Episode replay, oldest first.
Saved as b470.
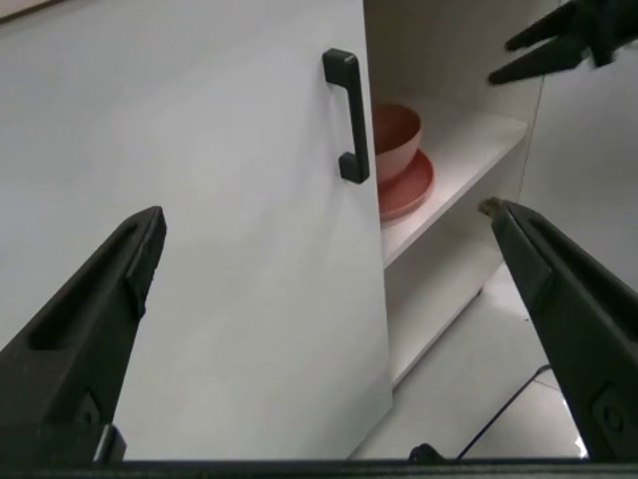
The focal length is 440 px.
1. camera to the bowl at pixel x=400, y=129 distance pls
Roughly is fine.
Around 592 mm.
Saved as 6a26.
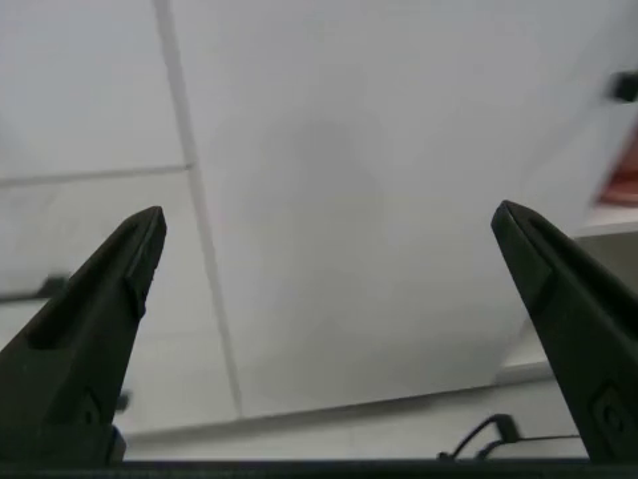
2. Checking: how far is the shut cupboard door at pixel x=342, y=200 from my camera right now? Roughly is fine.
Around 383 mm.
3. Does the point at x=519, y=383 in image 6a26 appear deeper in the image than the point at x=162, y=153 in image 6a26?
Yes.
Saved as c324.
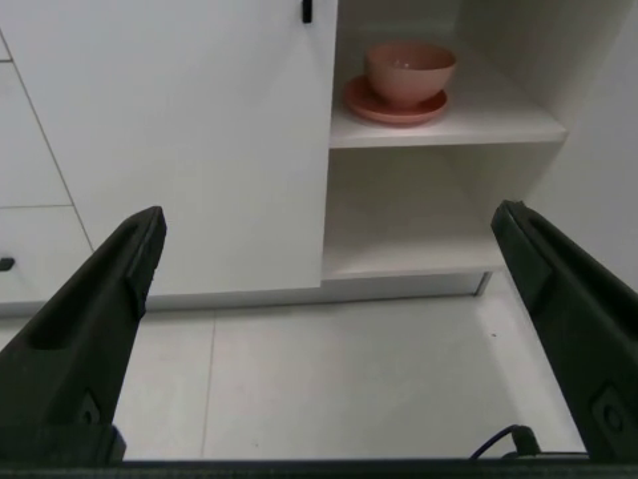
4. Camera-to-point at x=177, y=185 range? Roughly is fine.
Around 633 mm.
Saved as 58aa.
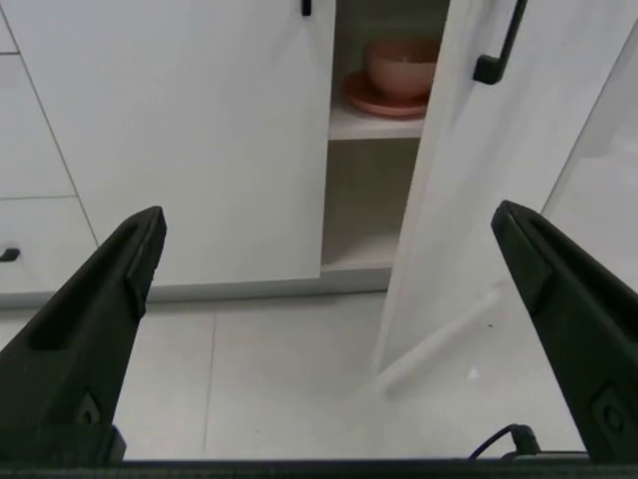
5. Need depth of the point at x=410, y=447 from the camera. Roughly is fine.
Around 701 mm.
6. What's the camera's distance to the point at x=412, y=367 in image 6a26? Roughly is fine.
Around 582 mm.
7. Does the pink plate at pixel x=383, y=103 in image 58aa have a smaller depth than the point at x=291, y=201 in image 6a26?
No.
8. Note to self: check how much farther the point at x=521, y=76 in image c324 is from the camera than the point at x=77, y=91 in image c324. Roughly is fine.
Around 237 mm.
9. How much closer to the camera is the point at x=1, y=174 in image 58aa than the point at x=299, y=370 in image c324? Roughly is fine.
170 mm.
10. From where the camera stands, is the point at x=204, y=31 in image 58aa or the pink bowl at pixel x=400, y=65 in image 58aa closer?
The point at x=204, y=31 in image 58aa.
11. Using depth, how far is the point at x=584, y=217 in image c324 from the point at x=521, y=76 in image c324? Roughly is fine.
Around 277 mm.
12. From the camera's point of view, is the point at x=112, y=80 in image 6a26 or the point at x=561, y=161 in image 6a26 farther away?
The point at x=561, y=161 in image 6a26.
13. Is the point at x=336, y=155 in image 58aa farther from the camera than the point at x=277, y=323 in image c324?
Yes.
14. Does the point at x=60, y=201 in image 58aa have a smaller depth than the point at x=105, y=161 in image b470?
No.
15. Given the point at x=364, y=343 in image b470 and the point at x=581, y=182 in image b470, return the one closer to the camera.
The point at x=364, y=343 in image b470.
